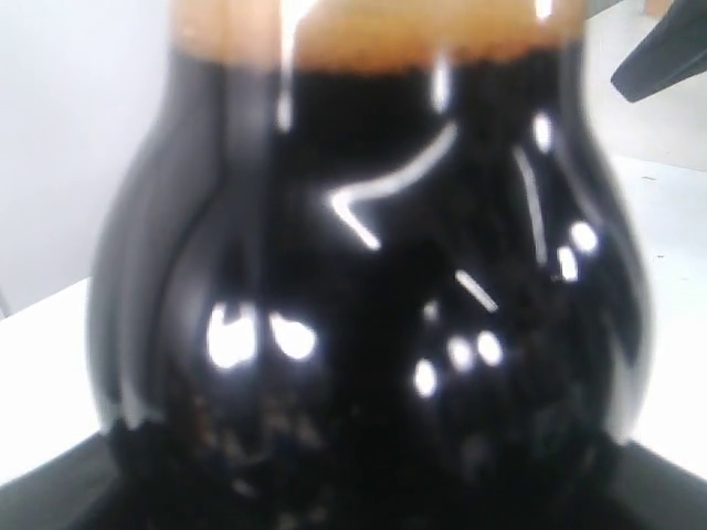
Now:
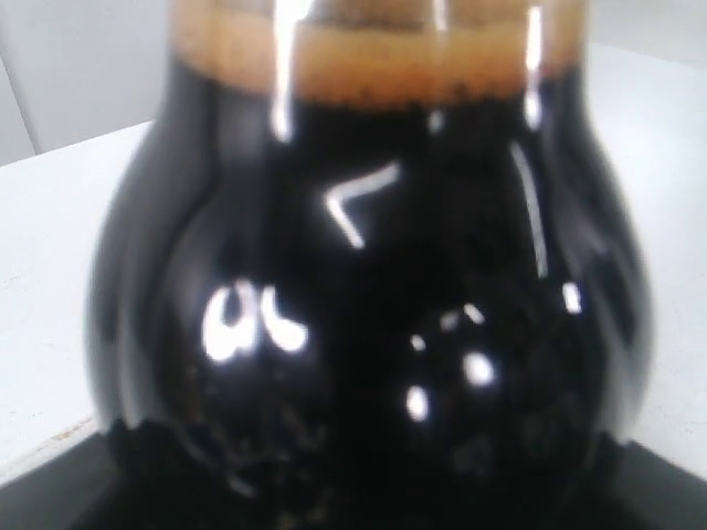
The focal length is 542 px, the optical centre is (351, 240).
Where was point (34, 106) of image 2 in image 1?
out of view
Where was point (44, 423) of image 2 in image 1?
out of view
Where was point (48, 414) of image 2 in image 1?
out of view
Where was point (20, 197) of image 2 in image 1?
out of view
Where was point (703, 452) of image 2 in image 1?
out of view
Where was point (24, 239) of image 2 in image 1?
out of view
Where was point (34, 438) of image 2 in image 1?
out of view
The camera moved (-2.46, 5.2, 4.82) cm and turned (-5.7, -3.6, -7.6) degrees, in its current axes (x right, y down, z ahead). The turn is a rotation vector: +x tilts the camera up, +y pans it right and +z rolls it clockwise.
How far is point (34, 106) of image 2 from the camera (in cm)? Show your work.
Same point in image 1: out of view, so can't triangulate
Depth ≈ 78.4 cm
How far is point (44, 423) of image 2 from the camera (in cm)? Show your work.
Same point in image 1: out of view, so can't triangulate
Depth ≈ 24.2 cm
